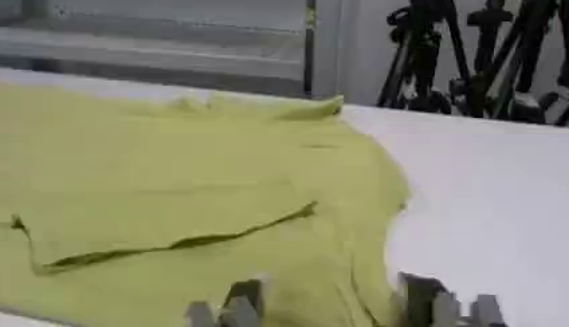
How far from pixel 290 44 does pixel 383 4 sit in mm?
399

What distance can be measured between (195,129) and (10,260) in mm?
214

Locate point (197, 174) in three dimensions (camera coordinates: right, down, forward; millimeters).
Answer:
(-69, 10, 368)

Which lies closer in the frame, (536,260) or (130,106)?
(536,260)

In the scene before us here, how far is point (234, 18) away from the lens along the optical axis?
1384 mm

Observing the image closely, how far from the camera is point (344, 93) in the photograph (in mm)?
1498

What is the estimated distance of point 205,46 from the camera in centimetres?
115.1

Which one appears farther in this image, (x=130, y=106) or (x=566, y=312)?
(x=130, y=106)

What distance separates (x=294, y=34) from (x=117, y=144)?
989 mm

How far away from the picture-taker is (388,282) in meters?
0.25

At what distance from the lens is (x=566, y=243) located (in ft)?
0.93

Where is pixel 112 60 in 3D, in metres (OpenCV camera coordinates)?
(-0.405, -0.241, 1.114)

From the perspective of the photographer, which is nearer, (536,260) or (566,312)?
(566,312)

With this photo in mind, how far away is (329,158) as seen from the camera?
0.40 m

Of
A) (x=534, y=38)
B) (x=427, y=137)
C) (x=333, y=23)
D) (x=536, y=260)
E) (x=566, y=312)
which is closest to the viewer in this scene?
(x=566, y=312)

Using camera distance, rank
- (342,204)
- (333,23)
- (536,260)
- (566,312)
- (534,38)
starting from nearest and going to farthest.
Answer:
1. (566,312)
2. (536,260)
3. (342,204)
4. (534,38)
5. (333,23)

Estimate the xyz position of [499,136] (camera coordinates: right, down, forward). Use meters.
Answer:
(0.228, -0.029, 0.453)

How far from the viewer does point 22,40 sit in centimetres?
116.3

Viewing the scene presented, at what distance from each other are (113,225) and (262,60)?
2.543 ft

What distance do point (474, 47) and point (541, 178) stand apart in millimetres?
1012

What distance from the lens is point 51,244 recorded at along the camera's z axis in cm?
27.3

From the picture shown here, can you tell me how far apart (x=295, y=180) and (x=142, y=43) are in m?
0.93

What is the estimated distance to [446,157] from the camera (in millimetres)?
404
